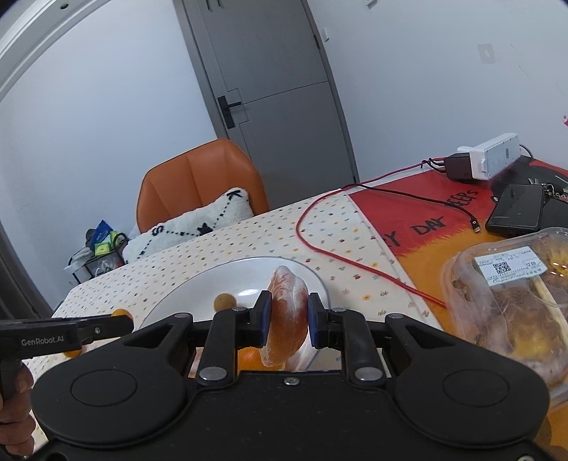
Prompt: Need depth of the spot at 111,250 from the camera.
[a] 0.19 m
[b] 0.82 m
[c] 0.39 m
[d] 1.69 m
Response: [d]

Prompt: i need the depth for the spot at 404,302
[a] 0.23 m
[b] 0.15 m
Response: [a]

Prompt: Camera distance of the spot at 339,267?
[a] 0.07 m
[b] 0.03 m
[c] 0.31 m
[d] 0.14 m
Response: [c]

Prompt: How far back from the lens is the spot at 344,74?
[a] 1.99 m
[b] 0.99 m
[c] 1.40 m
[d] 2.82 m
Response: [c]

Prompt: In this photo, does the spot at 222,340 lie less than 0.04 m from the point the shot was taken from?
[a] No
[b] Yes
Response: [a]

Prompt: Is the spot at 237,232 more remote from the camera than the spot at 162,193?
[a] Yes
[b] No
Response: [b]

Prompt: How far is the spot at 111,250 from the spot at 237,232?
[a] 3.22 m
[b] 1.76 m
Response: [b]

